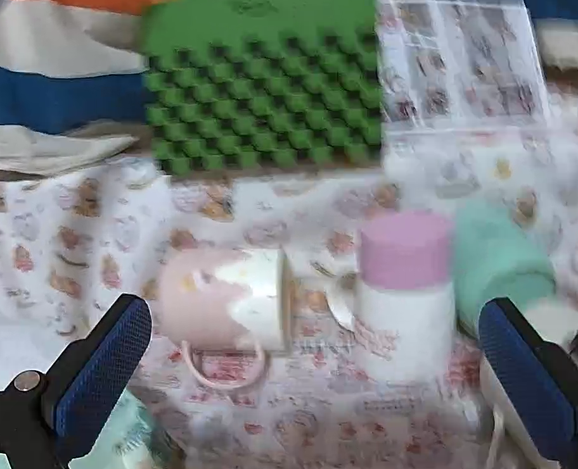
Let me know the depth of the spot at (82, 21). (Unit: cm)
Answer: approx. 28.6 centimetres
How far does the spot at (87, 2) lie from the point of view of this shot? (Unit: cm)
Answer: approx. 28.0 centimetres
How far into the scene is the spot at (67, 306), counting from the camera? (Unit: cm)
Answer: approx. 37.2 centimetres
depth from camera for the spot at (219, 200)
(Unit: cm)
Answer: approx. 30.8 centimetres
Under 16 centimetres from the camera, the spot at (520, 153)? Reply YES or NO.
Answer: NO
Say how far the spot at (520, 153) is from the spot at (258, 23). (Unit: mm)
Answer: approx. 237 millimetres
